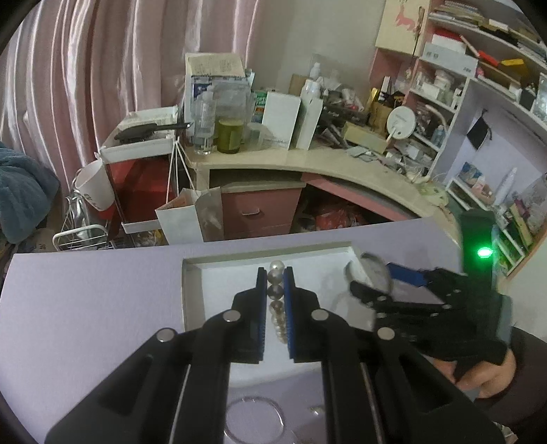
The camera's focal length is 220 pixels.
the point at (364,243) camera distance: 42 centimetres
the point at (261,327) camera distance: 8 centimetres
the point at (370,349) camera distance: 6 centimetres
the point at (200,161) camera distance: 55 centimetres
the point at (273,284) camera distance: 12 centimetres
